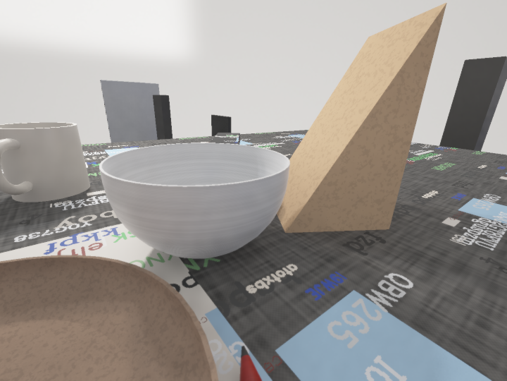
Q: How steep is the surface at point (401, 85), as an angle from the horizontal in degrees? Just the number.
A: 90
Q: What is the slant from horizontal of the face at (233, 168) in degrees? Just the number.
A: 78
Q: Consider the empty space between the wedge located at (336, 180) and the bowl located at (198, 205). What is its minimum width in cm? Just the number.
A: 2.7
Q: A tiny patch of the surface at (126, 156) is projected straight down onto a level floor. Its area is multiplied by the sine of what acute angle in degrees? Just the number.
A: 1
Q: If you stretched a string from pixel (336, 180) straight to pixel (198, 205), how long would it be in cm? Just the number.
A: 12.8
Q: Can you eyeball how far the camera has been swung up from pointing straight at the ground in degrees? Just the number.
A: 70
